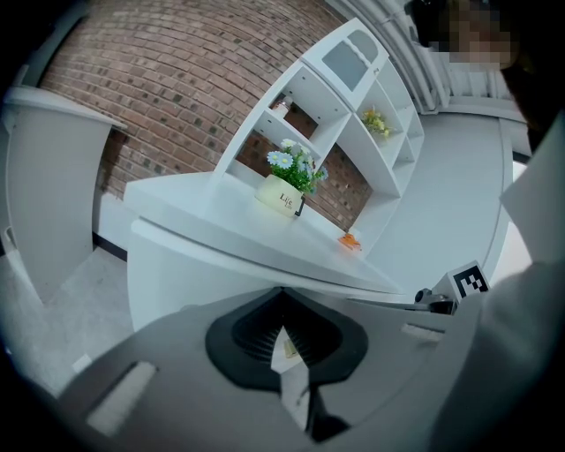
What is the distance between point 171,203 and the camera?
2.57 inches

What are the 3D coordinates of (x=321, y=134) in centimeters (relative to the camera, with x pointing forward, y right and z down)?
(52.7, 18.2, -40.4)

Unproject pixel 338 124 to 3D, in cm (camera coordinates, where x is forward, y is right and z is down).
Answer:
(45.1, 23.4, -41.1)

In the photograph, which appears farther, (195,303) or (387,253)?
(387,253)

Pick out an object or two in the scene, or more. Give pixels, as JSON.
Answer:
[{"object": "brick wall", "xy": [159, 79]}]

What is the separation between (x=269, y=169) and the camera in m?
0.71

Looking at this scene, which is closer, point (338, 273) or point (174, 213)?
point (174, 213)

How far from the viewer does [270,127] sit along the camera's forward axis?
1.431ft

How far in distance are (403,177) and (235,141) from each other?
113.4 centimetres

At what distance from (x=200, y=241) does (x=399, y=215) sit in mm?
1142

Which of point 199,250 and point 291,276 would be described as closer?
point 199,250

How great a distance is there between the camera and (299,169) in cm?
31.5

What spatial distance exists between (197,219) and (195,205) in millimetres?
20

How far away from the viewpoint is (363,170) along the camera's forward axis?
2.665ft

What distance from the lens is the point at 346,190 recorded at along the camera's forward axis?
96.6cm

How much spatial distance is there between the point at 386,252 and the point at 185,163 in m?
1.35

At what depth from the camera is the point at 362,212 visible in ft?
3.20

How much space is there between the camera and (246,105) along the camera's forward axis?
1.777 feet
